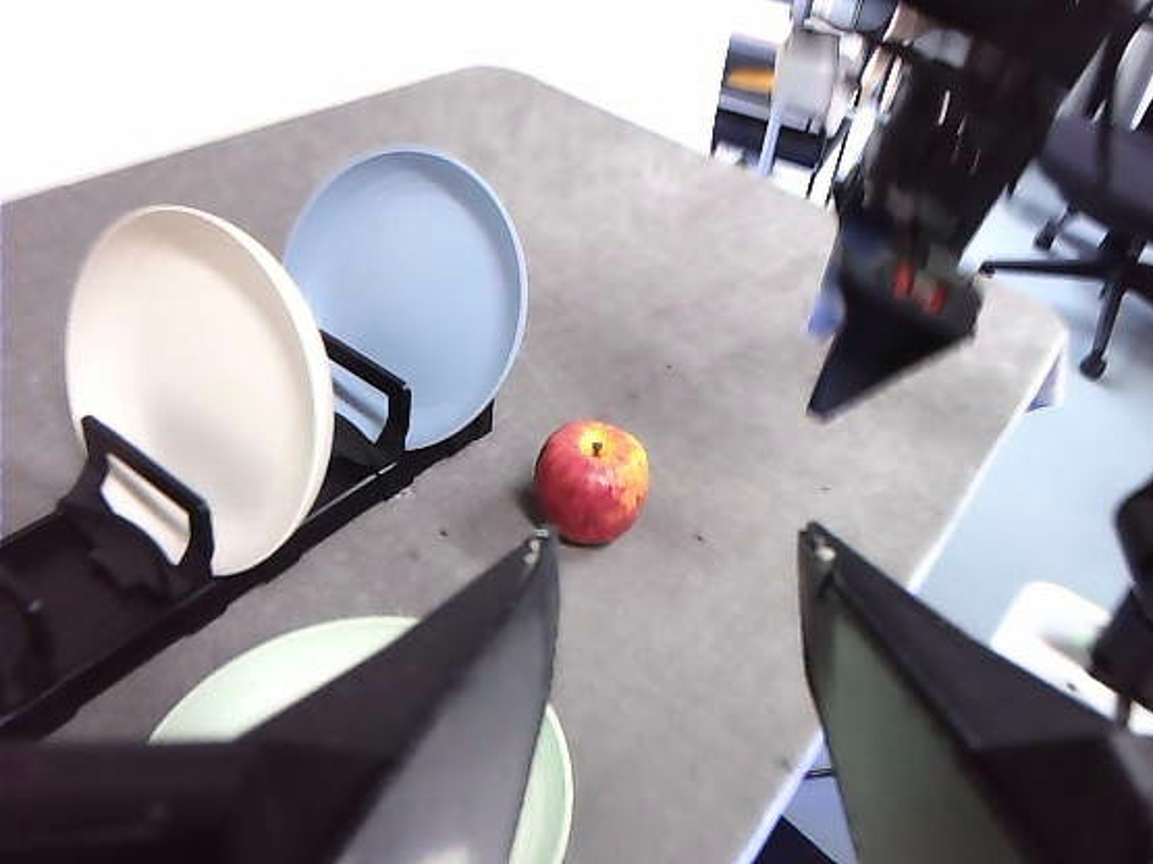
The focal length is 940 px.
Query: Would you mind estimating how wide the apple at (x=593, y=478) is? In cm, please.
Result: 6.9 cm.
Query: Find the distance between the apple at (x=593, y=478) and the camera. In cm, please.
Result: 56.9 cm.
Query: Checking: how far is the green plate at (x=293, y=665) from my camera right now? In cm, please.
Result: 48.8 cm.
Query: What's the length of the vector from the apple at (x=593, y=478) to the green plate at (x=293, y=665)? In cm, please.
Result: 18.8 cm.
